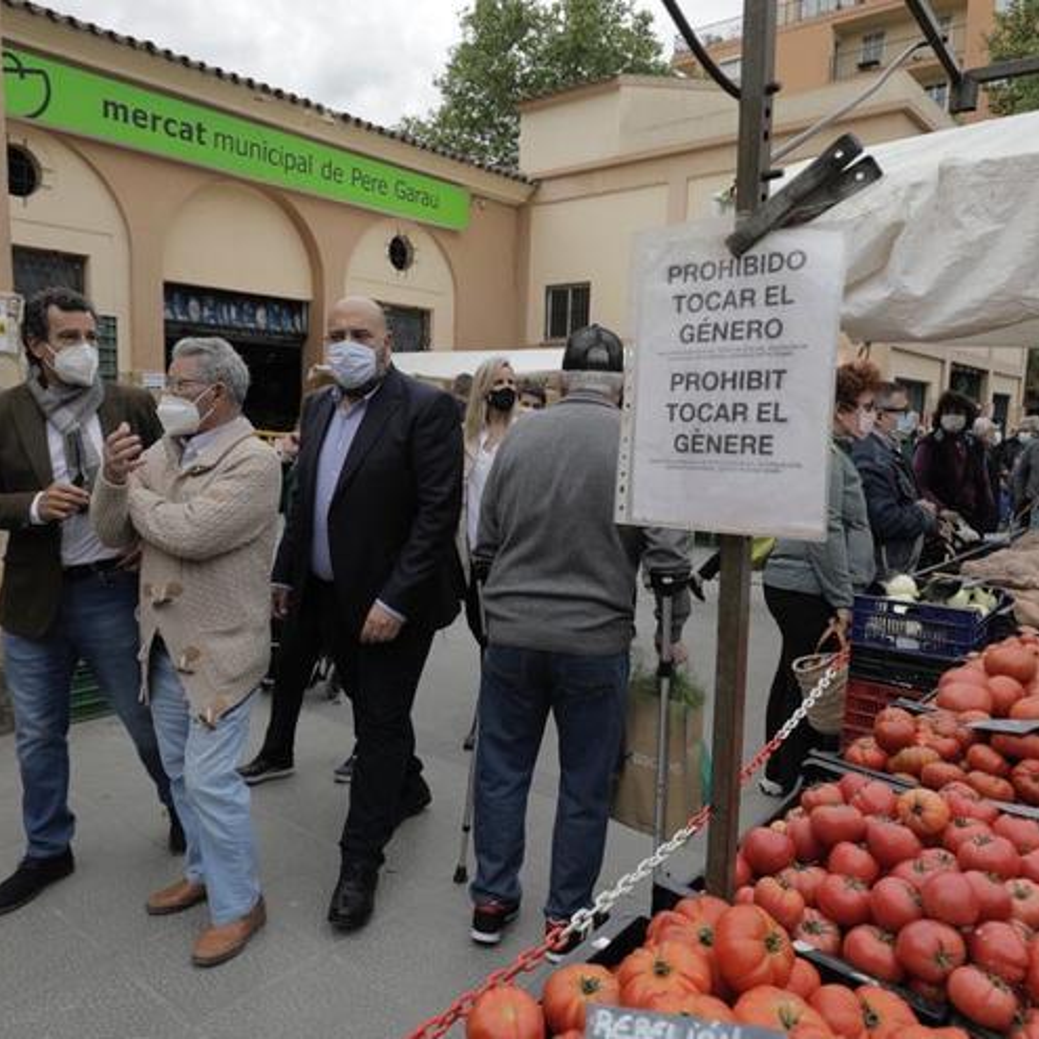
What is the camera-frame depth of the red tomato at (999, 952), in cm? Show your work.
Edges: (1010, 922), (1010, 984)
True size across the view: about 9.8 cm
Apparent size = 984 - 922 = 62 px
Focal length: about 900 px
Distance from the camera = focal length * true size / apparent size = 900 * 9.8 / 62 = 142.3 cm
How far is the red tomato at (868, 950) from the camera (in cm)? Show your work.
Edges: (842, 939), (902, 975)
True size across the view: about 11.8 cm
Apparent size = sqrt((902 - 842)^2 + (975 - 939)^2) = 70 px
Distance from the camera = focal length * true size / apparent size = 900 * 11.8 / 70 = 151.7 cm
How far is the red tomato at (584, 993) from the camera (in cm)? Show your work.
Edges: (541, 998), (618, 998)
True size across the view: about 12.0 cm
Apparent size = 618 - 541 = 77 px
Distance from the camera = focal length * true size / apparent size = 900 * 12.0 / 77 = 140.3 cm
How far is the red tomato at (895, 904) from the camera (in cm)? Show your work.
Edges: (895, 876), (895, 933)
True size across the view: about 9.7 cm
Apparent size = 933 - 876 = 57 px
Distance from the camera = focal length * true size / apparent size = 900 * 9.7 / 57 = 153.2 cm
